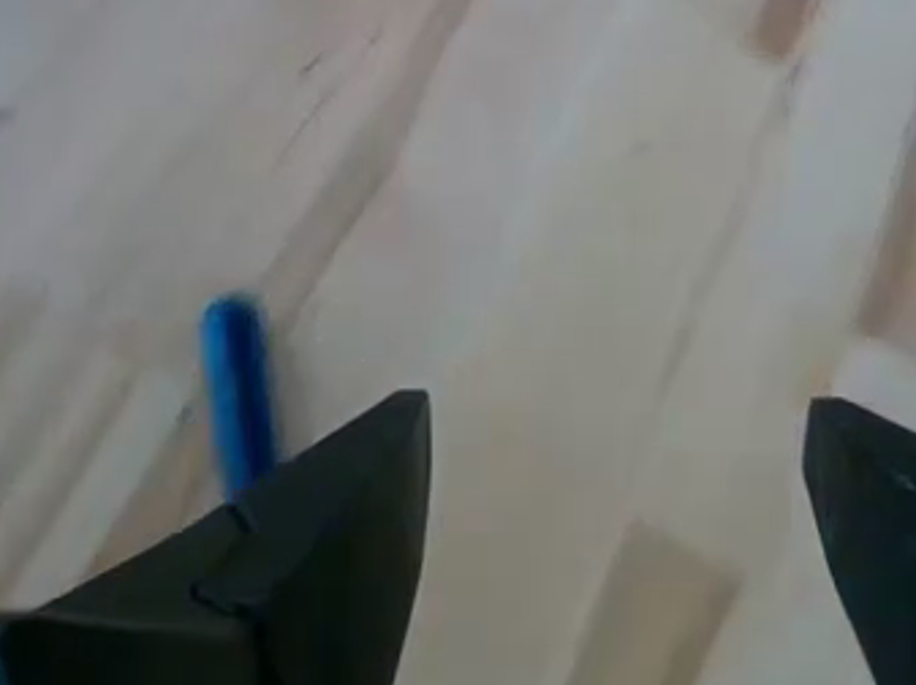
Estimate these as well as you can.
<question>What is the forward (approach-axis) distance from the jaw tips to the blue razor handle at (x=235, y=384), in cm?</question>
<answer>Around 5.5 centimetres forward.</answer>
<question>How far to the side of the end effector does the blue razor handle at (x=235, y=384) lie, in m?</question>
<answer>0.068 metres left or so.</answer>
